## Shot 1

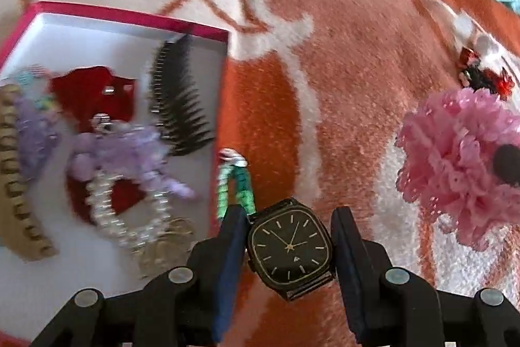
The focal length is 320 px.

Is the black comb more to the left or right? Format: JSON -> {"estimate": "left"}
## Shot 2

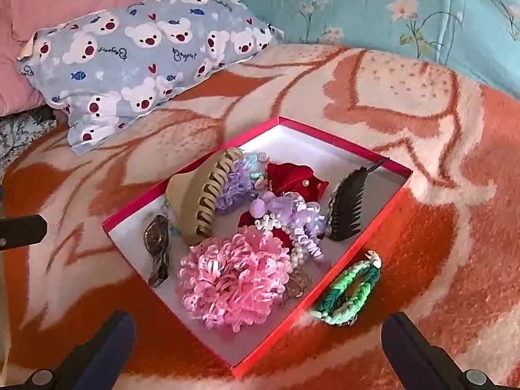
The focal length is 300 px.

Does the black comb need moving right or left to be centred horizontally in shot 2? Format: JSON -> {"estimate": "left"}
